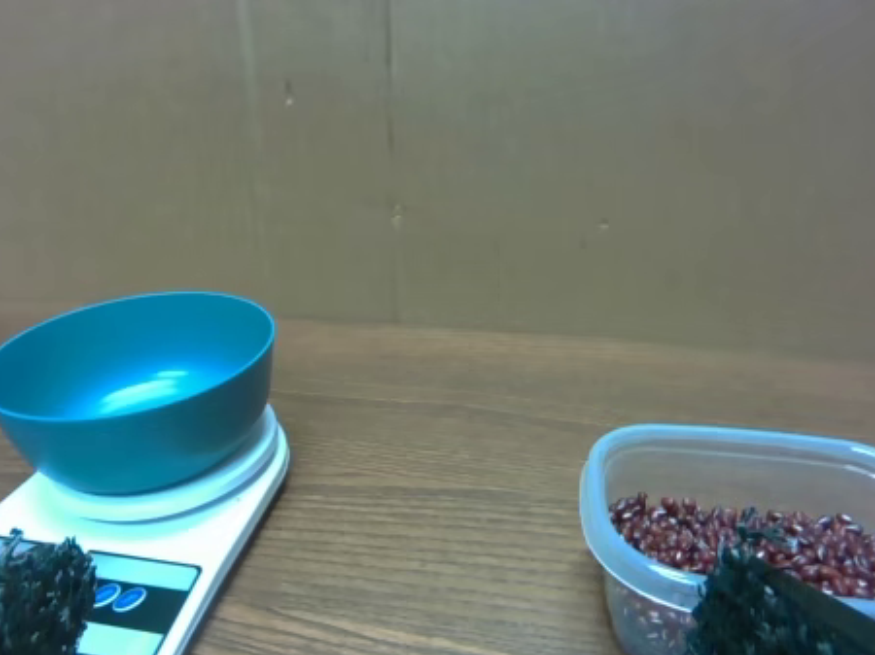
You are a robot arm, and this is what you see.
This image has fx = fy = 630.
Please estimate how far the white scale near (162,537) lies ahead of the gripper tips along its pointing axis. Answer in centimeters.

Approx. 19.3 centimetres

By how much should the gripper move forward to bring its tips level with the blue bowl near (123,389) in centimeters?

Approx. 31.5 centimetres

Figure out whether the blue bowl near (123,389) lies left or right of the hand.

Left

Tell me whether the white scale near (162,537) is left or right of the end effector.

Left

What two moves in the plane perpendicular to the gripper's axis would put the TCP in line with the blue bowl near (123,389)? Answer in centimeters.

Left by 19.7 centimetres / down by 14.0 centimetres

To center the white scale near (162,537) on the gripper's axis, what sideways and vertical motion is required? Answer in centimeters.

Left by 13.0 centimetres / down by 16.4 centimetres

